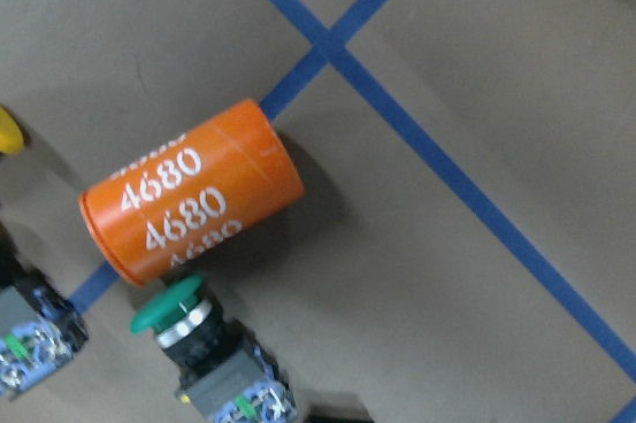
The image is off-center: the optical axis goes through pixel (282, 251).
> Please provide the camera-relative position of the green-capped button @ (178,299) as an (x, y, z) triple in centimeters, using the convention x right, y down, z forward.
(-4.2, 1.9, 21.5)
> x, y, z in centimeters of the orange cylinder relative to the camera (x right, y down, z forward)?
(-2.3, -2.8, 20.1)
